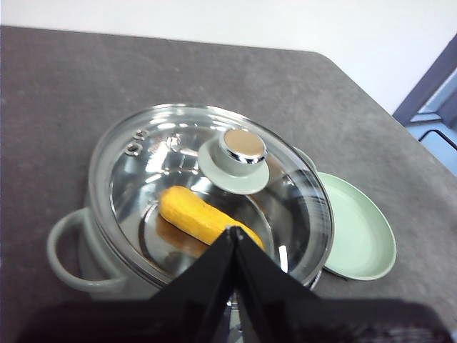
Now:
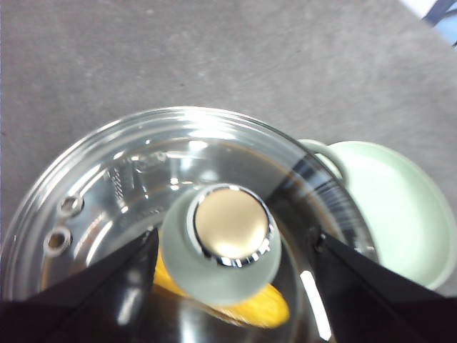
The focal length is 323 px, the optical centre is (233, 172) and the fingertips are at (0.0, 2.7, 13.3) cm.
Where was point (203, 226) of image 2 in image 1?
[229, 142]
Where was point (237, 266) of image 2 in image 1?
[245, 163]
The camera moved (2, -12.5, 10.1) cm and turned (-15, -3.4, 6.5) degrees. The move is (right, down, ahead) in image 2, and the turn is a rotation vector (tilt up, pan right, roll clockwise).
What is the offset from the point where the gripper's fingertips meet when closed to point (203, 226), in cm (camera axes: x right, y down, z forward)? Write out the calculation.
Same point in image 1: (229, 142)
Lens distortion: small
Corrected for the turn = (229, 142) rotated by (15, 3.4, -6.5) degrees = (240, 52)
Shift in y = 52 - 226 = -174 px
Pixels from centre = 52 - 172 = -120 px
Depth = (focal length * move down - pixels from centre * move ahead) / shift = (323 * (-12.5) - (-120) * 10.1) / (-174) = (-4037.5 - (-1212)) / (-174) = -2825.5 / (-174) = 16.2 cm
Right of the camera = (x - centre x) * depth / focal length = (203 - 233) * 16.2 / 323 = -1.5 cm
Down from the camera = (y - centre y) * depth / focal length = (226 - 172) * 16.2 / 323 = 2.7 cm
From the fingertips = (right, down, depth) - fingertips = (-1.5, 2.7, 16.2) - (0.0, 2.7, 13.3) = (-1.5, 0.0, 2.9) cm
Between the fingers? no
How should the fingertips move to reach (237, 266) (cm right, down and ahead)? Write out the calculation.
Same point in image 1: (245, 163)
Lens distortion: small
Corrected for the turn = (245, 163) rotated by (15, 3.4, -6.5) degrees = (259, 73)
Shift in y = 73 - 266 = -193 px
Pixels from centre = 73 - 172 = -99 px
Depth = (focal length * move down - pixels from centre * move ahead) / shift = (323 * (-12.5) - (-99) * 10.1) / (-193) = (-4037.5 - (-999.9)) / (-193) = -3037.6 / (-193) = 15.7 cm
Right of the camera = (x - centre x) * depth / focal length = (237 - 233) * 15.7 / 323 = 0.2 cm
Down from the camera = (y - centre y) * depth / focal length = (266 - 172) * 15.7 / 323 = 4.6 cm
From the fingertips = (right, down, depth) - fingertips = (0.2, 4.6, 15.7) - (0.0, 2.7, 13.3) = (0.2, 1.9, 2.4) cm
Between the fingers? no
